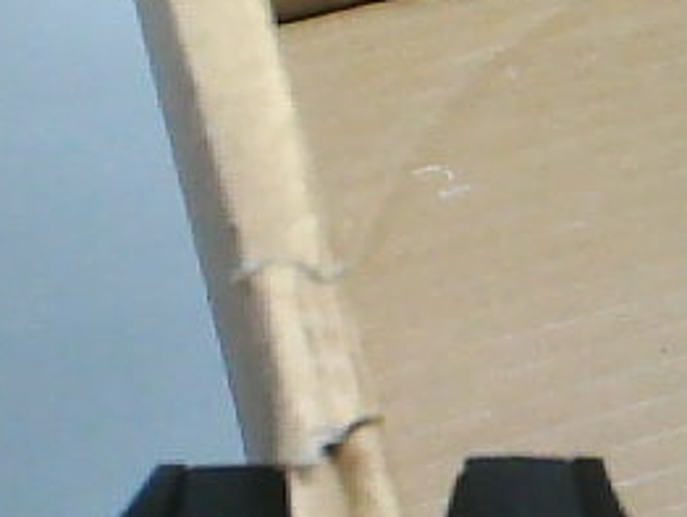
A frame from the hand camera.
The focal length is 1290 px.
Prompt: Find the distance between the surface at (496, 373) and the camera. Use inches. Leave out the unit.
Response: 12.1

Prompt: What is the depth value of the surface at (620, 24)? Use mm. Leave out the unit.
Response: 353

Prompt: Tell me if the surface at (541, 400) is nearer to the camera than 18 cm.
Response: No.

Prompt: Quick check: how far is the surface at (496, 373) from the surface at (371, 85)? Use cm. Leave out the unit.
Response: 8.6

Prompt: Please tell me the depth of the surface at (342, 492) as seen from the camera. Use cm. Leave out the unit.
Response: 9.6

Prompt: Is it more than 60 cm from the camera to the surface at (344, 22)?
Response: No.

